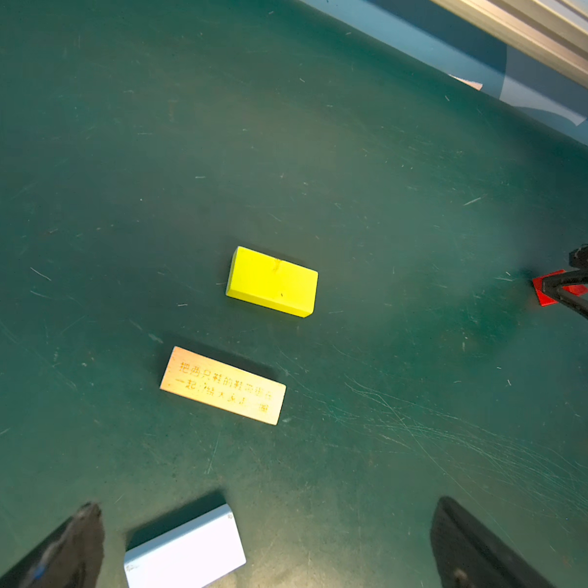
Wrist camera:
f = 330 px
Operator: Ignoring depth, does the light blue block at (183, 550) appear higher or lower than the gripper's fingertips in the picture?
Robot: Lower.
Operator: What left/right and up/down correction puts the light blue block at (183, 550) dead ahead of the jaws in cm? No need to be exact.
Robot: left: 5 / down: 10
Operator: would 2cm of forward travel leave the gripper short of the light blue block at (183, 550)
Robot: Yes.
